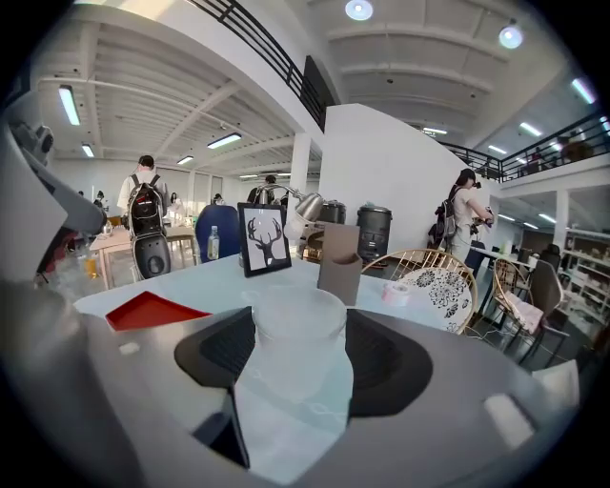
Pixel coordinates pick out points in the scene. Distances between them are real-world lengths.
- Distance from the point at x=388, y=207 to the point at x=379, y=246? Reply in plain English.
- The distance from the point at x=379, y=246 to the point at x=388, y=207 is 0.90 m.
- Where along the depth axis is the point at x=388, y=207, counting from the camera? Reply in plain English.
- As far as I can tell, the point at x=388, y=207 is 2.51 m from the camera.
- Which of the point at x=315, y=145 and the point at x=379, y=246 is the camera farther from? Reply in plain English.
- Comparing the point at x=379, y=246 and the point at x=315, y=145, the more distant object is the point at x=315, y=145.
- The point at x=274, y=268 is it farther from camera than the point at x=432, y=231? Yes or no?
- no
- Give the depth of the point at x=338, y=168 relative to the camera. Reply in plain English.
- The point at x=338, y=168 lies at roughly 2.87 m from the camera.
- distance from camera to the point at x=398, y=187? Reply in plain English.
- In this image, the depth of the point at x=398, y=187 is roughly 2.38 m.
